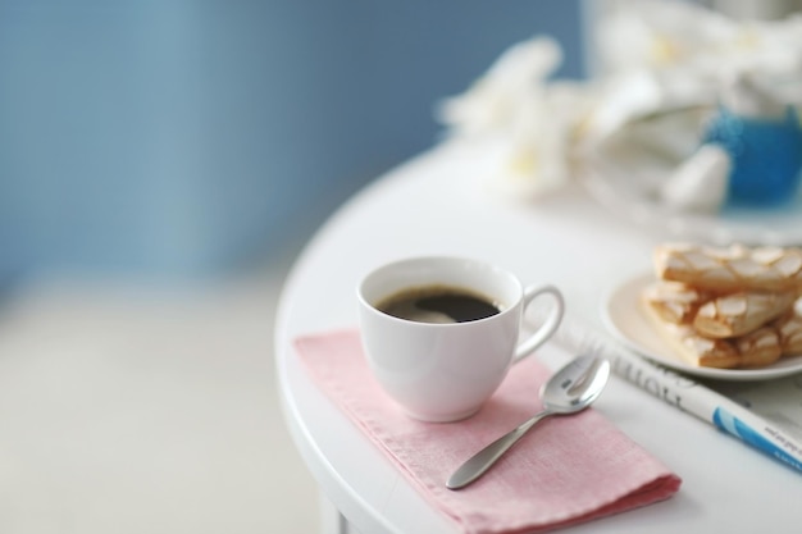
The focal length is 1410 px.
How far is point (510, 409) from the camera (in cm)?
73.6
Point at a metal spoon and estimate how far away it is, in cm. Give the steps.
Position in the image: (555, 402)
Endpoints: (449, 488), (606, 360)
Span in the image = sqrt((606 - 449)^2 + (488 - 360)^2) = 203 px
Actual span: about 10.7 cm
Distance from the camera = focal length * actual span / span in the image = 1410 * 10.7 / 203 = 74.3 cm
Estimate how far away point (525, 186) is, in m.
1.003
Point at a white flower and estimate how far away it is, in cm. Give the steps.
Position in the image: (520, 119)
Endpoints: (520, 42), (520, 196)
Span in the image = 196 - 42 = 154 px
Actual span: about 11.2 cm
Distance from the camera = focal length * actual span / span in the image = 1410 * 11.2 / 154 = 102.5 cm
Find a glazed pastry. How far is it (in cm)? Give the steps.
Position in the image: (741, 313)
Endpoints: (693, 324), (794, 299)
Span in the image = sqrt((794 - 693)^2 + (324 - 299)^2) = 104 px
Actual span: about 5.6 cm
Distance from the camera = focal length * actual span / span in the image = 1410 * 5.6 / 104 = 75.9 cm
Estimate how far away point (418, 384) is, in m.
0.706
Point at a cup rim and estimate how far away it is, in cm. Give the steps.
Position in the image: (447, 259)
Endpoints: (356, 287), (523, 288)
Span in the image = sqrt((523 - 356)^2 + (288 - 287)^2) = 167 px
Actual span: about 8.9 cm
Distance from the camera = focal length * actual span / span in the image = 1410 * 8.9 / 167 = 75.1 cm
